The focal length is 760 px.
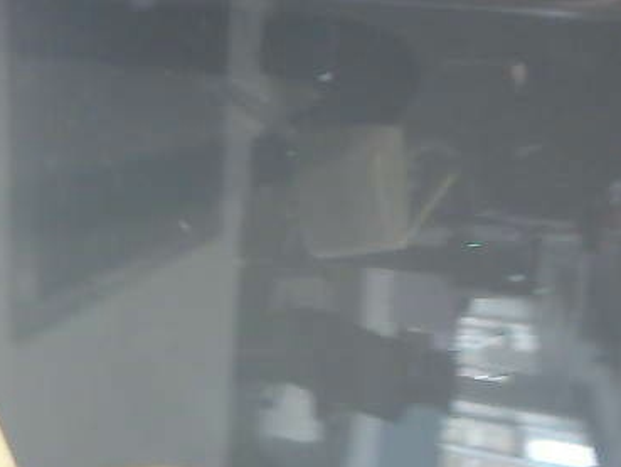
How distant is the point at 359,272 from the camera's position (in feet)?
1.163

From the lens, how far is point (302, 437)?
1.253 feet

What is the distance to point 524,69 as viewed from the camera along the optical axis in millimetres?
317

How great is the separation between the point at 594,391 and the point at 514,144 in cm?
12.1

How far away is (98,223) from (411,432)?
0.183 m

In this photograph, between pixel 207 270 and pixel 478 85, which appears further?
pixel 207 270

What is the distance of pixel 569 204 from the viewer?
1.073 feet

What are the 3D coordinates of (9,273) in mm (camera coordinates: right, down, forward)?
(-150, 20, 391)

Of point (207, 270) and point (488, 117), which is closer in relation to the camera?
point (488, 117)

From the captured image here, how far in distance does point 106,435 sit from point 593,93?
28.9cm

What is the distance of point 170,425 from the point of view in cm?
39.4

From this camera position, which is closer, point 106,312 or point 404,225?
point 404,225

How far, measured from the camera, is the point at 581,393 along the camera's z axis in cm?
34.7

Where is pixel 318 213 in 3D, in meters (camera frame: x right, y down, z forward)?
(0.004, -0.009, 0.351)

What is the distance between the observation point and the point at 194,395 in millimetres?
388

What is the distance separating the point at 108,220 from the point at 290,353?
4.27 inches

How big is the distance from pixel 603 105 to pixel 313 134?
0.407 feet

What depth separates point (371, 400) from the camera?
371 mm

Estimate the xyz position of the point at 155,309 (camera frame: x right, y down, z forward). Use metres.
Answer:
(-0.076, 0.037, 0.381)

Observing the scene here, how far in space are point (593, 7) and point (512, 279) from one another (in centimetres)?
11.9

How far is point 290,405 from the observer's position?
379mm
